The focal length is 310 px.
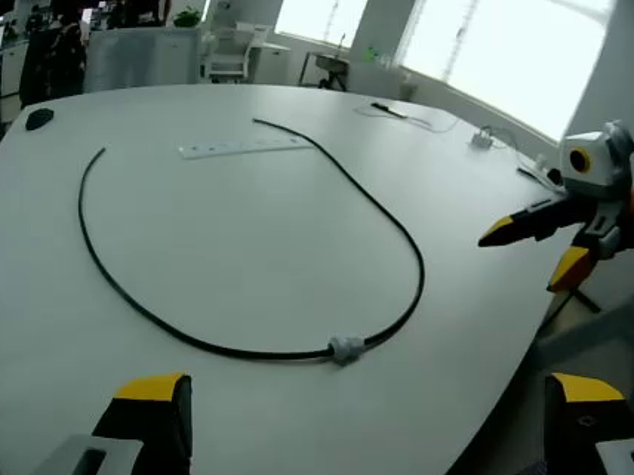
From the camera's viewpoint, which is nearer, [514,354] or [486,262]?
[514,354]

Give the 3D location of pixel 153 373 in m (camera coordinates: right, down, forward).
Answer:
(-0.136, 0.107, 0.212)

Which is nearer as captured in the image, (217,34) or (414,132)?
(414,132)

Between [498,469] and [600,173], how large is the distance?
0.297 m

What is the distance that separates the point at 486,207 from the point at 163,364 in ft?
1.830

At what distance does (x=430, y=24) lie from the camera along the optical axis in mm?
2313

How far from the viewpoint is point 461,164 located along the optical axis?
2.200ft

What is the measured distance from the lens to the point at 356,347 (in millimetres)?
255

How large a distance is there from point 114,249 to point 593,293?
2.695m

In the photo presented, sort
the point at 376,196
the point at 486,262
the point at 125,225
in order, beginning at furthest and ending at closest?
1. the point at 376,196
2. the point at 486,262
3. the point at 125,225

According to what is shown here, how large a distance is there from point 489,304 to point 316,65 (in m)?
3.263

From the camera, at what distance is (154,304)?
263 millimetres

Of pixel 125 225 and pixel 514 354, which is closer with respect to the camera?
pixel 514 354

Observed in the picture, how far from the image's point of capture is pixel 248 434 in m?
0.191

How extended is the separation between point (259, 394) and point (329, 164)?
1.324 ft

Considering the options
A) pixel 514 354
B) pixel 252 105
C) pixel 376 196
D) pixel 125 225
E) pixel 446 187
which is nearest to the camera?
pixel 514 354

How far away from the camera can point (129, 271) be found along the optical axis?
0.284 meters

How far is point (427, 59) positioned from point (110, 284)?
3060 mm

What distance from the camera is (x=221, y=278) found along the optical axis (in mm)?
303

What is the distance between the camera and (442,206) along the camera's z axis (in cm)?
48.9

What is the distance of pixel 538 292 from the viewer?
355mm

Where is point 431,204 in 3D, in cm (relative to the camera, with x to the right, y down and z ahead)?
(18.6, -5.4, 48.6)

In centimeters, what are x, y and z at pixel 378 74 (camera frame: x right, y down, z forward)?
(34.7, -100.7, 172.0)
